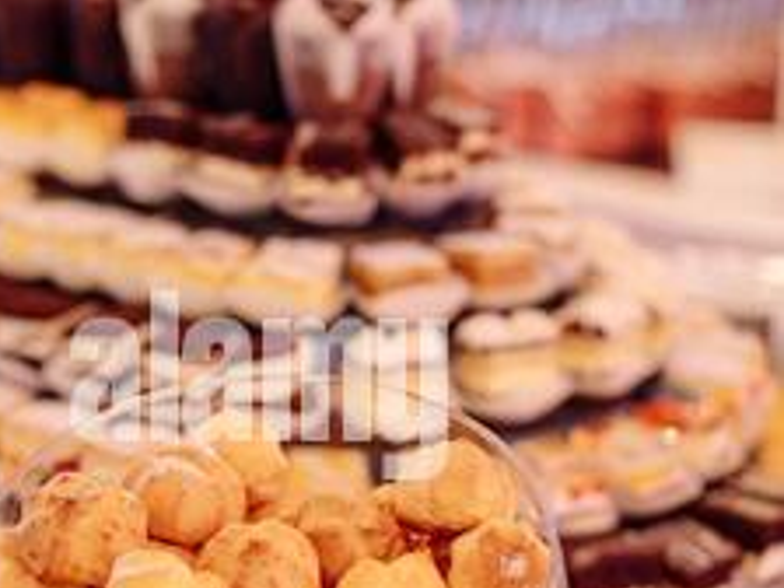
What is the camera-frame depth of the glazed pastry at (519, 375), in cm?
214.3
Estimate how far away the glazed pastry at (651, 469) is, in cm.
210.5
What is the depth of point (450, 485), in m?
1.49
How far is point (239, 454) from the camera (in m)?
1.54
